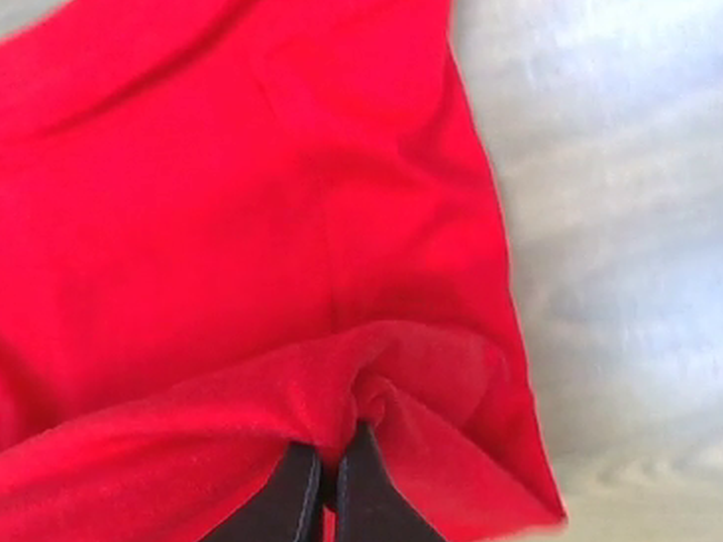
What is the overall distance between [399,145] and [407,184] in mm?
13

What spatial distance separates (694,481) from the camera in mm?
282

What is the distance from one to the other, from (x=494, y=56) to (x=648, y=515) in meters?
0.178

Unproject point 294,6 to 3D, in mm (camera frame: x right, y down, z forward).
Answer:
(-22, -86, 261)

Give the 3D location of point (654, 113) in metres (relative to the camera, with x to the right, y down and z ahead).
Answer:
(0.097, -0.052, 0.260)

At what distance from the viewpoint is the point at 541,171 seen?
270 mm

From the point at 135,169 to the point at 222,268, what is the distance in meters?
0.047

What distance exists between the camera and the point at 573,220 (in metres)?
0.271

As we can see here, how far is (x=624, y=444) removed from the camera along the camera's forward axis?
0.284m

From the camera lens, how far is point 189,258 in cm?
28.9

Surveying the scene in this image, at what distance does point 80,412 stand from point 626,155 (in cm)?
22.7

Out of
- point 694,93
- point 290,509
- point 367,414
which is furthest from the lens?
point 694,93

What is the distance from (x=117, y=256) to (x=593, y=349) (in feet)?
0.586

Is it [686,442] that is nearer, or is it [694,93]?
[694,93]

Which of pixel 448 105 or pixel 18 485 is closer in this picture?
pixel 18 485

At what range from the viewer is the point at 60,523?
0.218 m

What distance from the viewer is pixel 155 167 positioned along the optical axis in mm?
283

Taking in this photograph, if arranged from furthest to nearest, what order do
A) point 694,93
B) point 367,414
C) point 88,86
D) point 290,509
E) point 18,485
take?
point 88,86, point 694,93, point 18,485, point 367,414, point 290,509

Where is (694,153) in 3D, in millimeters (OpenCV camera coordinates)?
(110, -39, 260)

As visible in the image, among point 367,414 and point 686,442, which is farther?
point 686,442

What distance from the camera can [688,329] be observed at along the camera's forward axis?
0.272 meters

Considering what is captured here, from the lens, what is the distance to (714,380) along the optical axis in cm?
27.4

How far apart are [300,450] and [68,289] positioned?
199mm
